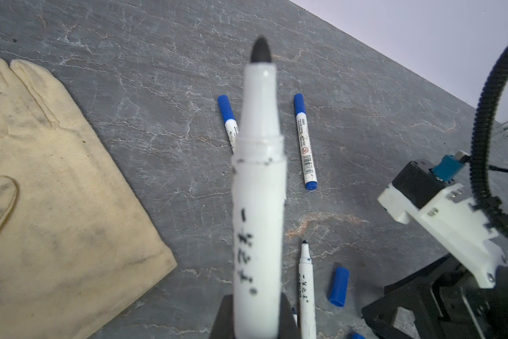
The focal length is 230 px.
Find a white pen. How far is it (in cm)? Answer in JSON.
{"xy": [258, 158], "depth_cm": 5.0}
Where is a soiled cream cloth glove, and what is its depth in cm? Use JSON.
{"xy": [41, 249], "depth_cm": 16.3}
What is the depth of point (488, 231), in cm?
16.8
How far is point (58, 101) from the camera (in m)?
0.206
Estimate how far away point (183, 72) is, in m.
0.285
